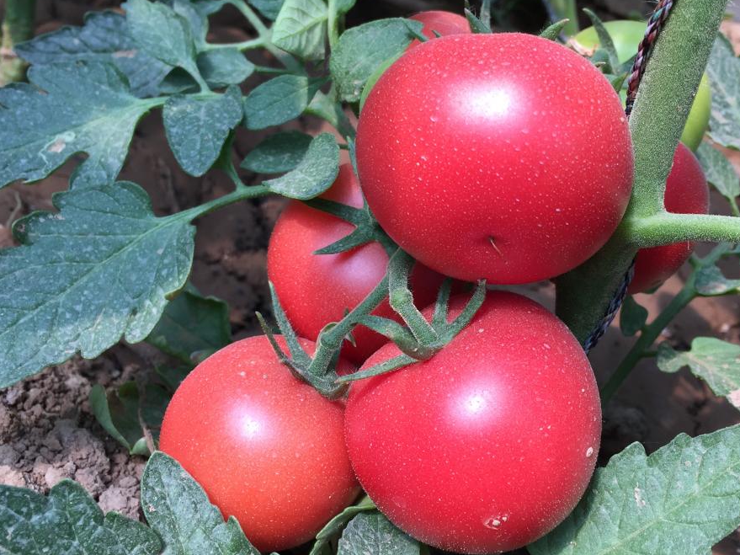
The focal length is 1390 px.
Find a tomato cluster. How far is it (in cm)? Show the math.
Location: (504, 374)
Edges: (289, 546), (577, 55)
Size in the image = √((577 − 289)² + (546 − 55)²) = 569 px
Actual size ≈ 15.1 cm
Distance = focal length × actual size ÷ size in the image = 1390 × 15.1 ÷ 569 = 36.9 cm
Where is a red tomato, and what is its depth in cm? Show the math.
Location: (496, 156)
Edges: (360, 125), (631, 186)
Size in the image = √((631 − 360)² + (186 − 125)²) = 278 px
Actual size ≈ 7.2 cm
Distance = focal length × actual size ÷ size in the image = 1390 × 7.2 ÷ 278 = 36.0 cm
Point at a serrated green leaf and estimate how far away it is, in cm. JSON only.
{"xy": [658, 513], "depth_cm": 38.1}
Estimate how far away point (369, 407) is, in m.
0.381
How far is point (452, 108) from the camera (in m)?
0.356
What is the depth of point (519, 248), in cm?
36.7
